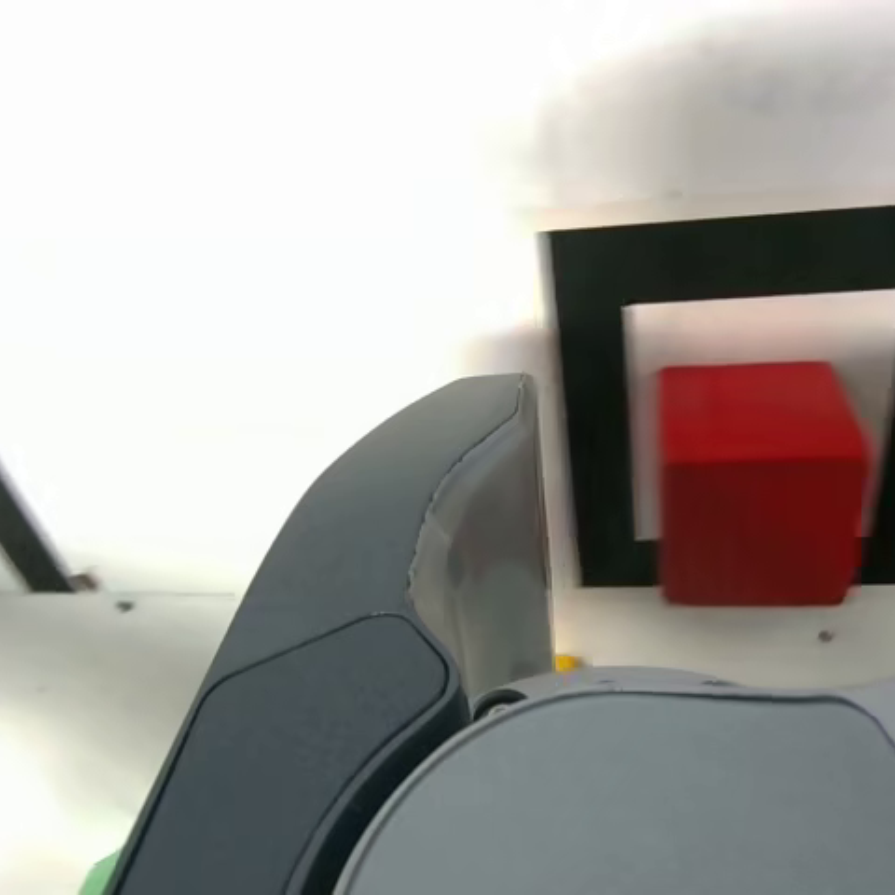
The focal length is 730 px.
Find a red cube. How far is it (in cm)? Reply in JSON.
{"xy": [763, 439], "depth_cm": 14.6}
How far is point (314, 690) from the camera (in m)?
0.069
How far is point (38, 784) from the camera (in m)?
0.322
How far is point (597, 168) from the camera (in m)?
0.151
